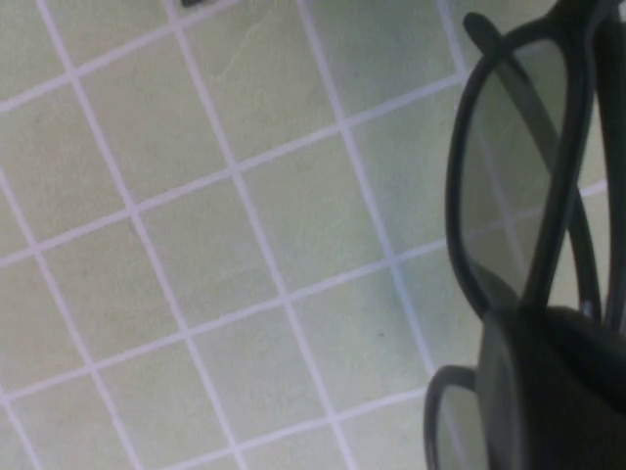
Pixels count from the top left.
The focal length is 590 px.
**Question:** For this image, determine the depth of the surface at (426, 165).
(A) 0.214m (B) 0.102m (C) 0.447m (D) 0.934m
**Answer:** (A) 0.214m

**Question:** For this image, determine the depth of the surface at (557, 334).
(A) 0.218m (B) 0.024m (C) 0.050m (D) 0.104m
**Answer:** (D) 0.104m

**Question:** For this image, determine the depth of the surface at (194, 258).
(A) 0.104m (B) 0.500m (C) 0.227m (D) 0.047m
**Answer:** (C) 0.227m

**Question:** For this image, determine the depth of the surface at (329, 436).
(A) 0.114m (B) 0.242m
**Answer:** (B) 0.242m

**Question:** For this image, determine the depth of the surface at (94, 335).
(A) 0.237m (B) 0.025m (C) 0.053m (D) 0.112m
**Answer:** (A) 0.237m

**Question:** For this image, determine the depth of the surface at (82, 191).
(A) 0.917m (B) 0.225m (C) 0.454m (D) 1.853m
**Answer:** (B) 0.225m

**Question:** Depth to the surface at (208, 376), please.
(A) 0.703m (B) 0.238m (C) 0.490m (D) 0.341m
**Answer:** (B) 0.238m

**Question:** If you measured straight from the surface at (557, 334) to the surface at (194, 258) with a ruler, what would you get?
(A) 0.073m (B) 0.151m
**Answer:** (B) 0.151m

